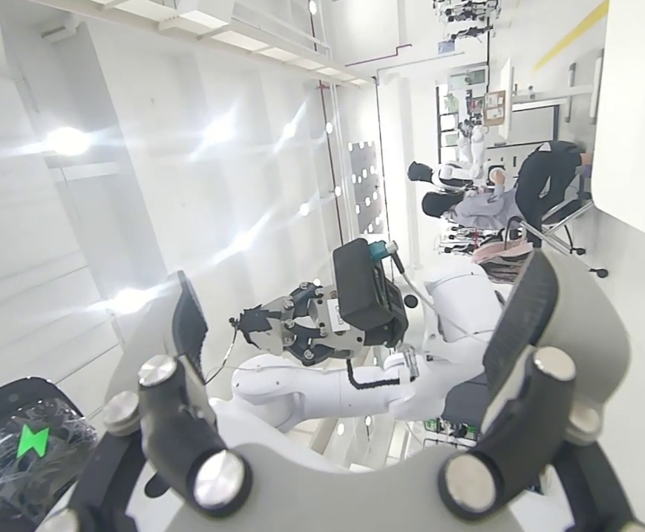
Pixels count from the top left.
Operator: Does the point at column 353, row 10 or the point at column 93, row 357 sit farther from the camera?
[A] the point at column 93, row 357
[B] the point at column 353, row 10
Robot: B
Operator: depth from camera for the point at column 111, row 205
[A] 11.94 m
[B] 7.45 m
[C] 4.64 m
Robot: C
Operator: Say the depth of the point at column 90, row 353.
[A] 3.19 m
[B] 4.81 m
Robot: B
Operator: Is the point at column 122, row 250 or the point at column 425, row 104 the nearer one?
[A] the point at column 122, row 250
[B] the point at column 425, row 104
Robot: A
Operator: distance camera the point at column 479, row 135
[A] 2.65 m
[B] 1.29 m
Robot: A
